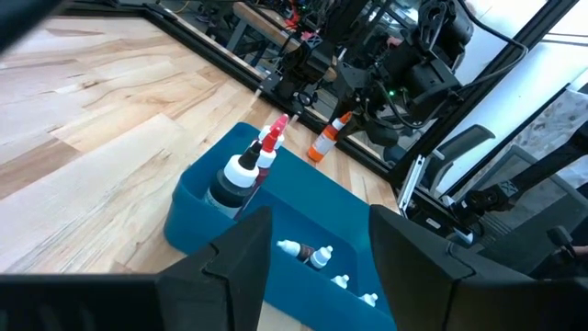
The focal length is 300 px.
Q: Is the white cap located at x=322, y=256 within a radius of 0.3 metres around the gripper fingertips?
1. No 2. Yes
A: 2
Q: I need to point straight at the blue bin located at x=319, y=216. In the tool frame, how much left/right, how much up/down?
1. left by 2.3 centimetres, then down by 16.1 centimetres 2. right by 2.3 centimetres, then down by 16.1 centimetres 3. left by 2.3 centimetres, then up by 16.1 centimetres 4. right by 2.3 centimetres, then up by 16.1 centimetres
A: 2
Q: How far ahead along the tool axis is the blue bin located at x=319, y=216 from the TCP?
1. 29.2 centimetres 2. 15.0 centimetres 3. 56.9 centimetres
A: 1
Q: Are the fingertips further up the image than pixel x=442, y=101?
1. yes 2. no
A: 2
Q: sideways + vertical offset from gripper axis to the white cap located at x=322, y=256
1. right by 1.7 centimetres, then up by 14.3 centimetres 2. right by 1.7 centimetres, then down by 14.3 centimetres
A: 2
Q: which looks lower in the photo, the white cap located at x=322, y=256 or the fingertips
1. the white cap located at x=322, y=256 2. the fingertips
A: 1
